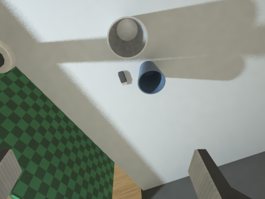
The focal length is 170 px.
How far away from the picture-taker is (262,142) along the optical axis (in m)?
0.645

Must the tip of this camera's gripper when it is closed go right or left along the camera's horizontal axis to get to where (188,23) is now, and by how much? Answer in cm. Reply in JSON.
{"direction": "right", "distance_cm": 15.2}

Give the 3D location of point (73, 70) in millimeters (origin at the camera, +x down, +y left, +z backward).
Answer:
(-83, 169, -472)

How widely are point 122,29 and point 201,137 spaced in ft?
1.513

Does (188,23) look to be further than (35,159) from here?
No

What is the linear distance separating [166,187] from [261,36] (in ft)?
2.121

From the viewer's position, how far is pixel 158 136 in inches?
24.37

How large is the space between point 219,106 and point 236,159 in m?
0.282

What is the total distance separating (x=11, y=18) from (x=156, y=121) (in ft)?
1.627

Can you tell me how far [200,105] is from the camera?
21.74 inches

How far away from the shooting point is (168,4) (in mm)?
396

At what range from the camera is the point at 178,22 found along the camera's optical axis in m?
0.418

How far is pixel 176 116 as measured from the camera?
1.876 ft

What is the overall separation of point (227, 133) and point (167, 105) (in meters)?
0.249

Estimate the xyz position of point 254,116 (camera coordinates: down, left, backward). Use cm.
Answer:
(5.6, -39.4, -58.1)

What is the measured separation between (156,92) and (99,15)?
229 millimetres

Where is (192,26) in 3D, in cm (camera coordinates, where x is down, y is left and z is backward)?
(-17.7, -14.4, -42.4)

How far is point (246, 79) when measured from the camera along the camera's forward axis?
508mm

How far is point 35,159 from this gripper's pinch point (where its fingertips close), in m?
0.619

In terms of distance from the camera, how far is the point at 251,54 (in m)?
0.469

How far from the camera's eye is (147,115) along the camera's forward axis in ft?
1.858
